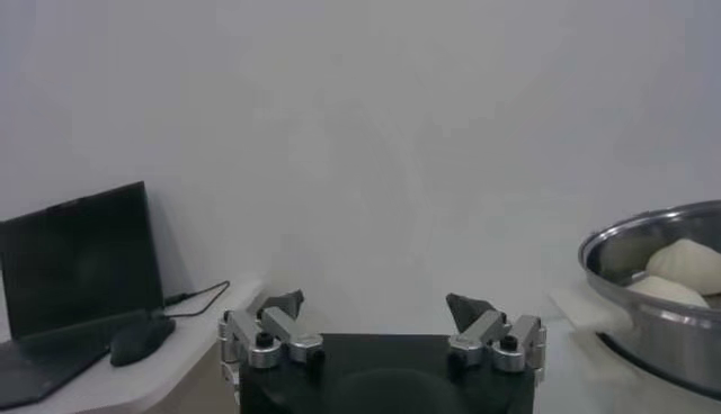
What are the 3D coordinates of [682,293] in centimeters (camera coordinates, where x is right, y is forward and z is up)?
(31.2, 35.7, -8.2)

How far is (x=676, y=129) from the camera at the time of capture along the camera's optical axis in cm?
60.0

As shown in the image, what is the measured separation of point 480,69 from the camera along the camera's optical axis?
628 millimetres

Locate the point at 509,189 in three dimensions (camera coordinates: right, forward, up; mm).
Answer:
(261, 655, 34)

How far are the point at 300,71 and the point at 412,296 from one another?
47.1 cm

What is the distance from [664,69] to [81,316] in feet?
3.821

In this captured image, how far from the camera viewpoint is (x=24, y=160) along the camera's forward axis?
789 millimetres

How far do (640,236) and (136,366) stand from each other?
68.7 cm

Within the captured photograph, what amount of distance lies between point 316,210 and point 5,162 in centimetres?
69.6

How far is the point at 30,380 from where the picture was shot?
0.527m

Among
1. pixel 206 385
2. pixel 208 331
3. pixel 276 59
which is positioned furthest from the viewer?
pixel 206 385

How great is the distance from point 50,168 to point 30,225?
0.127 m

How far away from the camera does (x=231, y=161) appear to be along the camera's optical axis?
723mm

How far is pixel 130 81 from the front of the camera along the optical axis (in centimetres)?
72.3

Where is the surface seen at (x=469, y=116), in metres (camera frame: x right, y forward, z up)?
(0.186, 0.644, 0.160)

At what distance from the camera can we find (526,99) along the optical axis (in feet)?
2.055

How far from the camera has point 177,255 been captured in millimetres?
779

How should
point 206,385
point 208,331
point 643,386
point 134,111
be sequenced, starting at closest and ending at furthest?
point 643,386 < point 208,331 < point 134,111 < point 206,385

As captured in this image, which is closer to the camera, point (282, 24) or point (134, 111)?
point (282, 24)

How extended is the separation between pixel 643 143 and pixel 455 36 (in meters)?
0.361

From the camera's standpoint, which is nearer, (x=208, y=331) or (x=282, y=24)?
(x=208, y=331)

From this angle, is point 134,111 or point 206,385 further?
point 206,385

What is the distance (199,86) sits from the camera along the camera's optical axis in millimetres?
705
